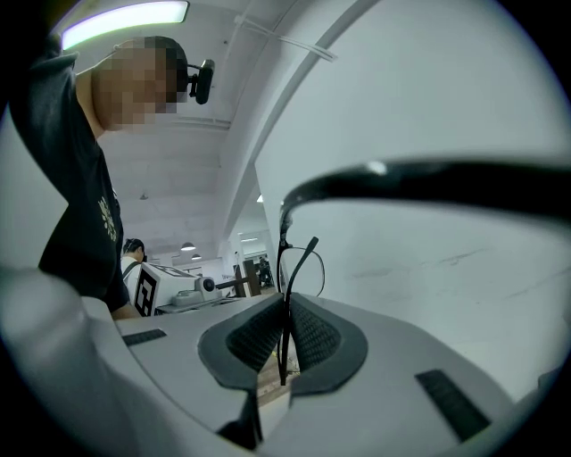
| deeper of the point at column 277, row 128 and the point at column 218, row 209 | The point at column 218, row 209 |
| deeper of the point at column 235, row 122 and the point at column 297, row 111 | The point at column 235, row 122 |
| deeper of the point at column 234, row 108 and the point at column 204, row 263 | The point at column 204, row 263 |
